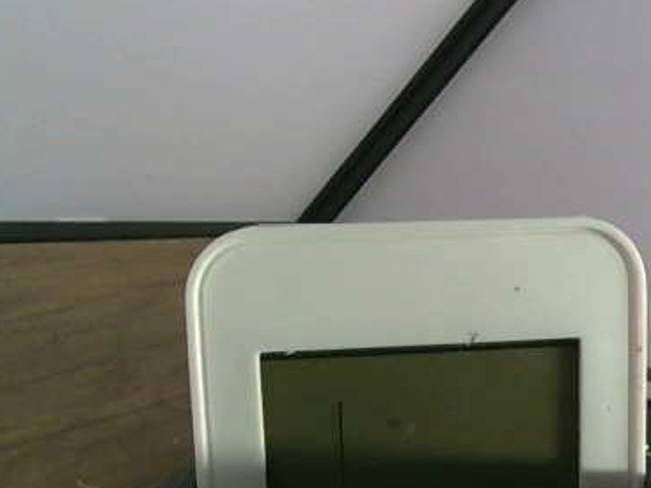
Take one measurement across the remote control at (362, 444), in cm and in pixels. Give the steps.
Physical size ≈ 5.5 cm
Endpoints: (194, 444), (646, 444)
Size in pixels = 646 − 194 = 452 px
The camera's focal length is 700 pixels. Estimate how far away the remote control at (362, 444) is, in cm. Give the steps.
Distance from the camera = focal length × physical size ÷ size in pixels = 700 × 5.5 ÷ 452 = 8.5 cm
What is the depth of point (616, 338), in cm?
8.5
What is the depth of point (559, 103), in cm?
78.2
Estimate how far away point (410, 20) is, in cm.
74.3
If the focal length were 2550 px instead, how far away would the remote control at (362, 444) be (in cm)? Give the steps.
Distance from the camera = focal length × physical size ÷ size in pixels = 2550 × 5.5 ÷ 452 = 31.0 cm
